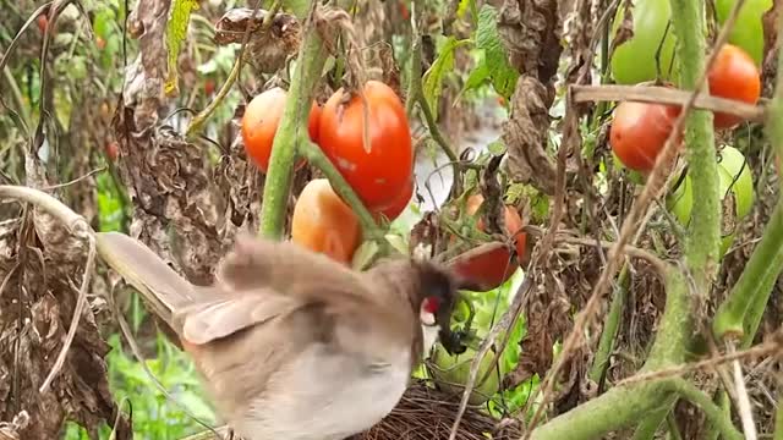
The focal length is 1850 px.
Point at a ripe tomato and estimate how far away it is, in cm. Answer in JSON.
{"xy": [383, 143], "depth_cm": 100.5}
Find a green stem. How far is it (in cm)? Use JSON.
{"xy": [609, 329], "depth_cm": 114.0}
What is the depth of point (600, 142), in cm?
114.9
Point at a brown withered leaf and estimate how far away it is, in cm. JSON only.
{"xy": [530, 136], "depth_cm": 100.1}
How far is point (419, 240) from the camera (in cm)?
113.8
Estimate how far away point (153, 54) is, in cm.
110.7
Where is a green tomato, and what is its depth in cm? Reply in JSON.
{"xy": [460, 373], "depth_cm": 118.5}
